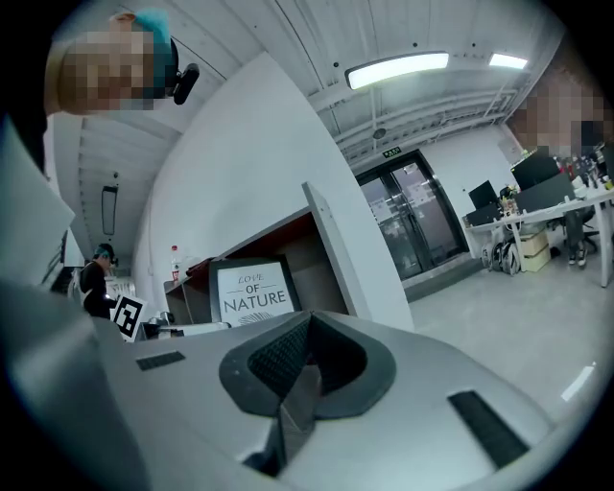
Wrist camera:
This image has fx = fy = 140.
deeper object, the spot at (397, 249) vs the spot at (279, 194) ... spot at (397, 249)
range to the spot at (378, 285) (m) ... 0.31
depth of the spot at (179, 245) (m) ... 0.71
